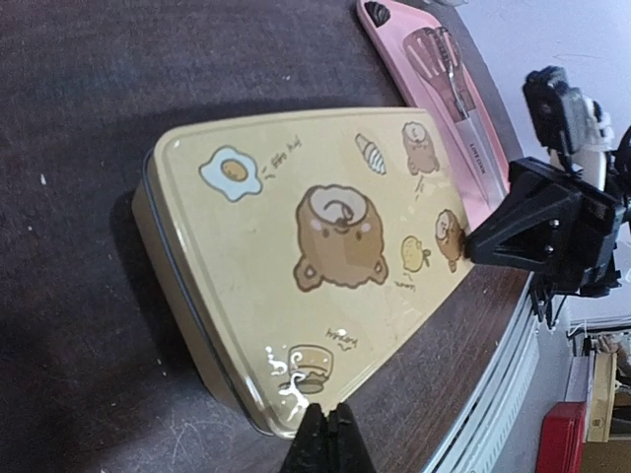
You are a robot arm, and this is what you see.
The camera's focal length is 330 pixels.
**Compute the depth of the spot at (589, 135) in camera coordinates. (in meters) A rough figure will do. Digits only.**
0.16

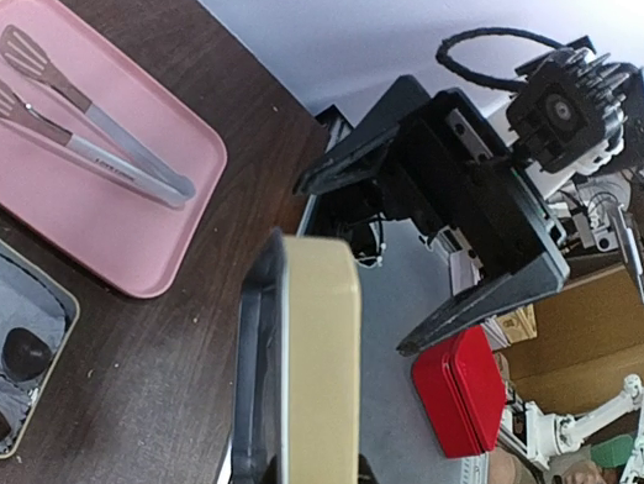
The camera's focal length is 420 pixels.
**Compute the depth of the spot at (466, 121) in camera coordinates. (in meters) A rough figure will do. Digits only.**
0.20

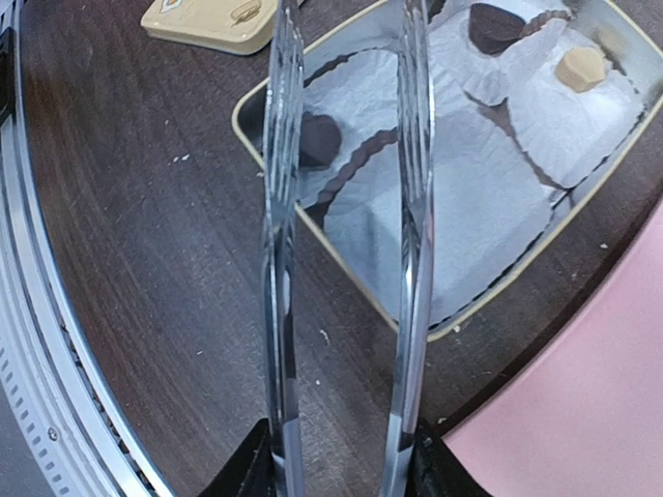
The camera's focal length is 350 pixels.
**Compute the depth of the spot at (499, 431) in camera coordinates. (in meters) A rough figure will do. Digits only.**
0.14

